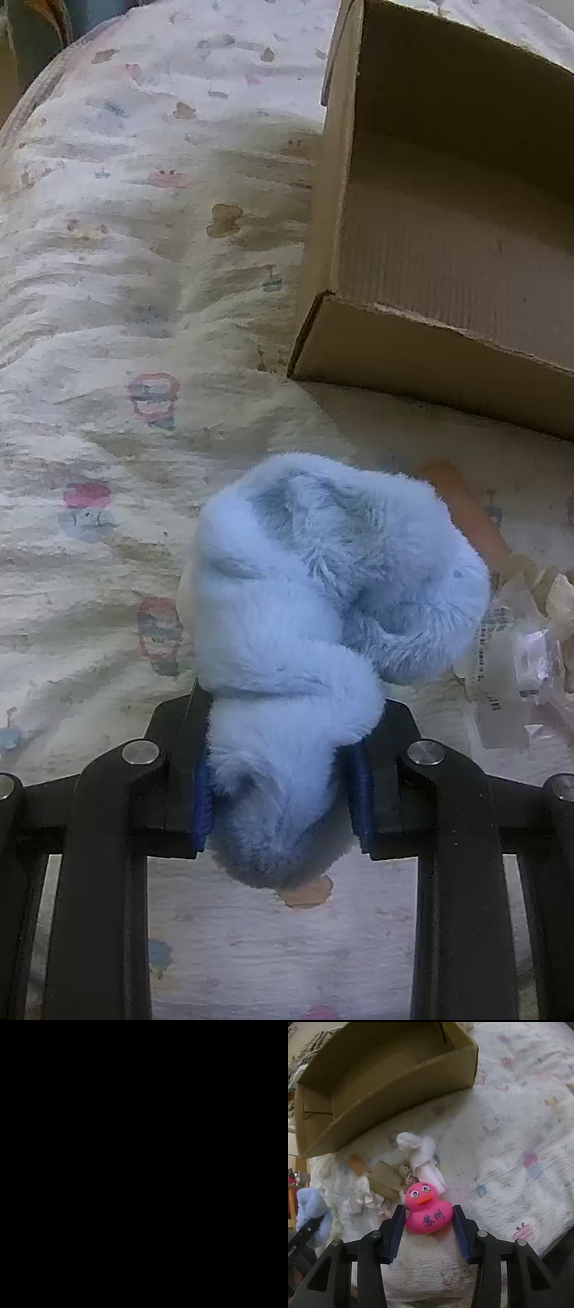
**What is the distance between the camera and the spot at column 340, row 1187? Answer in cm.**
20.5 centimetres.

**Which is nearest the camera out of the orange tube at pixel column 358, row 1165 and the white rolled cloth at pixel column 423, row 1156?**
The white rolled cloth.

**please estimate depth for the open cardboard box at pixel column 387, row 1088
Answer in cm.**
10.0 centimetres.

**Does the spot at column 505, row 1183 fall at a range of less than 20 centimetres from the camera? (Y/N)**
Y.

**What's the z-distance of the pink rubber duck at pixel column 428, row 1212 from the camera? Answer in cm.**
9.7 centimetres.

